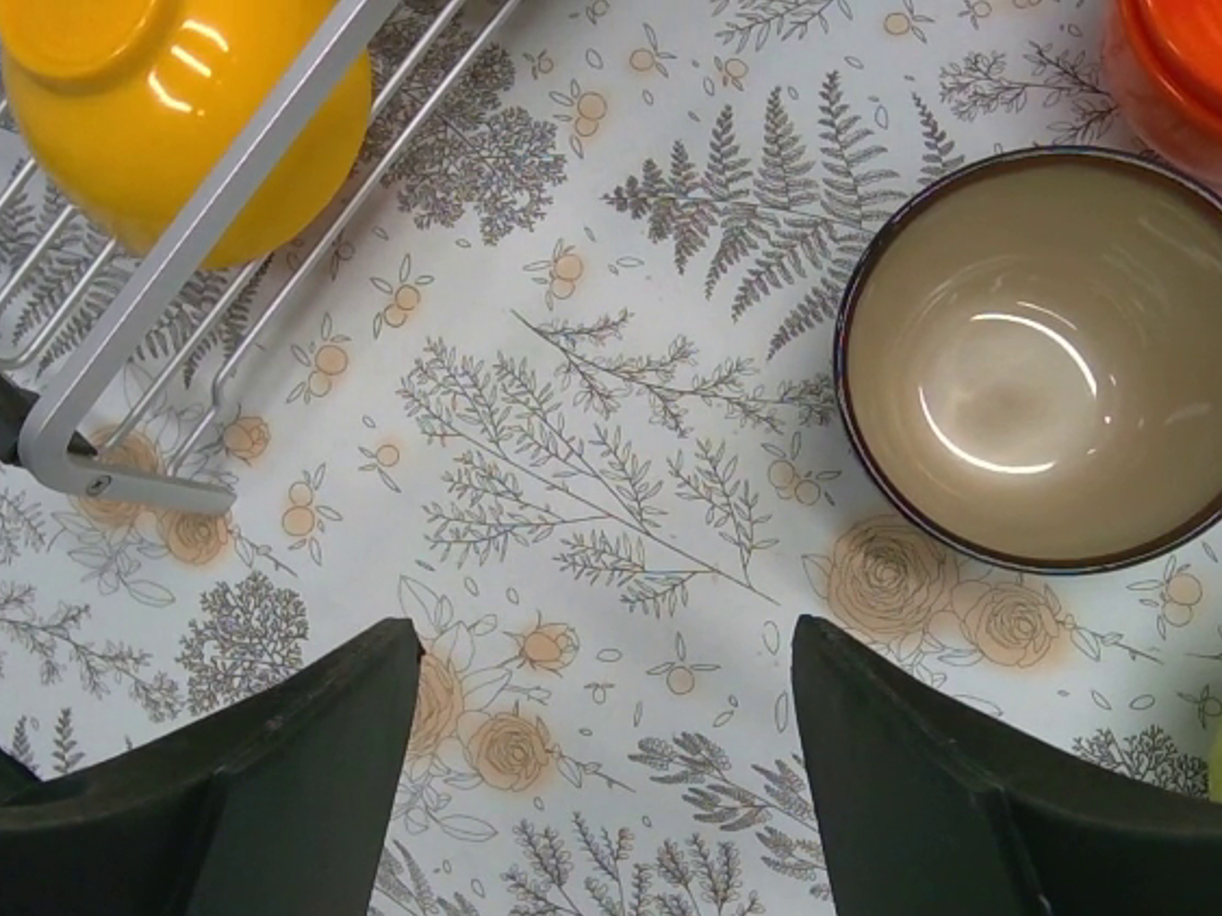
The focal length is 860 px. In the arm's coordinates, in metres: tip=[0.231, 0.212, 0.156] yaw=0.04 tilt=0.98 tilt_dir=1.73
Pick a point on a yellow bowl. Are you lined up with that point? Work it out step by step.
Yellow bowl: at (129, 90)
Going straight down, the gripper lands at: (682, 627)
Gap right in the picture ~ -0.138 m
Gap up in the picture ~ 0.145 m
Picture right, in the arm's axes = (cos(yaw), sin(yaw)) = (cos(0.04), sin(0.04)) = (0.999, 0.040)
Picture up, in the arm's axes = (-sin(yaw), cos(yaw)) = (-0.040, 0.999)
Move = gap right * picture right + gap up * picture up = -0.138 * (0.999, 0.040) + 0.145 * (-0.040, 0.999) = (-0.144, 0.139) m
Target = tip + move = (0.231, 0.212) + (-0.144, 0.139) = (0.087, 0.351) m
Distance to move = sqrt((-0.144)**2 + 0.139**2) = 0.200 m
Lined up (within 0.02 m)? 0.200 >= 0.02, so no
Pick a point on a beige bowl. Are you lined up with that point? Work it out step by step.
Beige bowl: at (1071, 335)
Going straight down, the gripper lands at: (682, 627)
Gap right in the picture ~ 0.123 m
Gap up in the picture ~ 0.089 m
Picture right, in the arm's axes = (cos(yaw), sin(yaw)) = (cos(0.04), sin(0.04)) = (0.999, 0.040)
Picture up, in the arm's axes = (-sin(yaw), cos(yaw)) = (-0.040, 0.999)
Move = gap right * picture right + gap up * picture up = 0.123 * (0.999, 0.040) + 0.089 * (-0.040, 0.999) = (0.119, 0.094) m
Target = tip + move = (0.231, 0.212) + (0.119, 0.094) = (0.350, 0.306) m
Distance to move = sqrt(0.119**2 + 0.094**2) = 0.152 m
Lined up (within 0.02 m)? 0.152 >= 0.02, so no
